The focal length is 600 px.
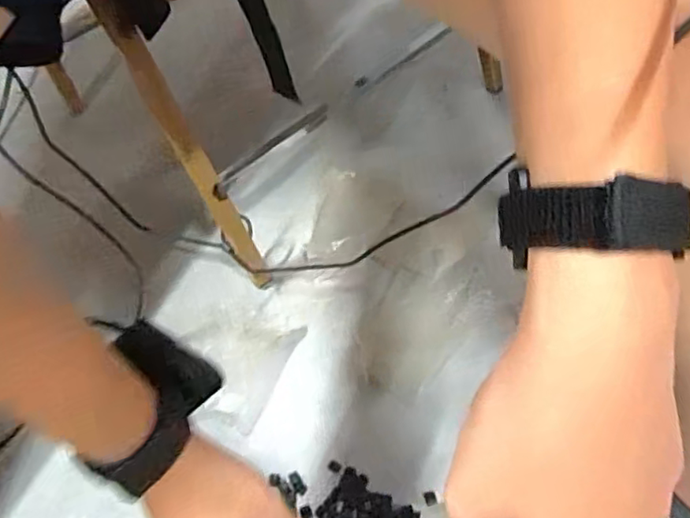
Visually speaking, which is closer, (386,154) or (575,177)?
(575,177)

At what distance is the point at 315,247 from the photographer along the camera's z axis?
2.368 ft

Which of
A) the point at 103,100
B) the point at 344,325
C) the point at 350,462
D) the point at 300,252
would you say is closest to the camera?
the point at 350,462

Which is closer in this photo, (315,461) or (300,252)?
(315,461)

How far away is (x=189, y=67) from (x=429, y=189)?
34.1cm

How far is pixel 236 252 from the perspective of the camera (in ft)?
2.309

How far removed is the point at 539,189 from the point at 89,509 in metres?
0.597

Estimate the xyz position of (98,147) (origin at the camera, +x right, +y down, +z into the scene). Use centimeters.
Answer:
(-38.4, -17.9, 100.4)

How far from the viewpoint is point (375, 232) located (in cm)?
72.9

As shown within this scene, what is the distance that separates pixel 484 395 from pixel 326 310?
20.04 inches

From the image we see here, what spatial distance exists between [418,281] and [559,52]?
0.519 m

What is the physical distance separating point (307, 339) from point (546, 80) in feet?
1.761

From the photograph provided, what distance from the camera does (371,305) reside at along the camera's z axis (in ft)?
2.278

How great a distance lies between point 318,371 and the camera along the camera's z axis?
667mm

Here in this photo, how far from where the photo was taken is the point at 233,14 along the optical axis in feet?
2.567

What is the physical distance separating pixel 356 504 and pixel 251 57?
21.81 inches

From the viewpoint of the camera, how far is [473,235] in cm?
69.0

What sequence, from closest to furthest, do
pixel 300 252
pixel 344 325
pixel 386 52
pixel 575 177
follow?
pixel 575 177, pixel 344 325, pixel 300 252, pixel 386 52

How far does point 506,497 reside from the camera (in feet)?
0.632

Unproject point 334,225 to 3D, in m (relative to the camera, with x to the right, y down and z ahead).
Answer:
(-0.009, -0.042, 0.740)

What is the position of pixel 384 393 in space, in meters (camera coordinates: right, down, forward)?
(0.044, 0.136, 0.634)

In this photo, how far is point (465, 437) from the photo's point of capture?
0.204 metres

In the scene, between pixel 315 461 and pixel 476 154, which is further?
pixel 476 154
